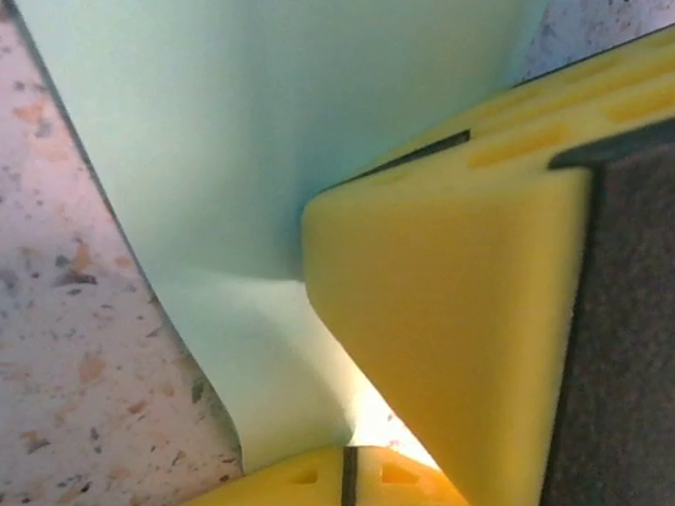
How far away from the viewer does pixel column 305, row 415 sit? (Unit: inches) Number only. 3.3
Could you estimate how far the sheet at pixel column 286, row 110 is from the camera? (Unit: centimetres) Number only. 7.0
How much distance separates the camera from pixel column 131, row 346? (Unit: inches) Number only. 2.6
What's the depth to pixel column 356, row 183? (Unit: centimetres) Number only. 6.6
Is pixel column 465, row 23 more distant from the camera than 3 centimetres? Yes
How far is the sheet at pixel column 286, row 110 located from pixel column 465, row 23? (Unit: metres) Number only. 0.034
